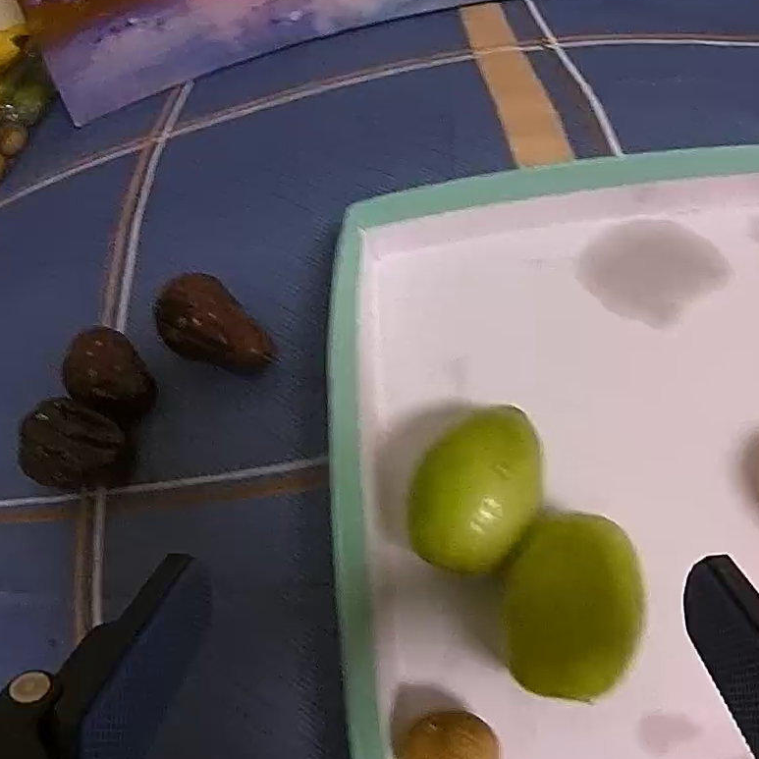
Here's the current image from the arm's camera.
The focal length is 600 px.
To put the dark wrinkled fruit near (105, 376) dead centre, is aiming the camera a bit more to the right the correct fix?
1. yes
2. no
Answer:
2. no
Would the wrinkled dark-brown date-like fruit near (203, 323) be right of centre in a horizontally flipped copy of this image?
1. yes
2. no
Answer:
1. yes
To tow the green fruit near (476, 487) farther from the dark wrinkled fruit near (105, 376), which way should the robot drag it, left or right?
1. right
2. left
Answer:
1. right
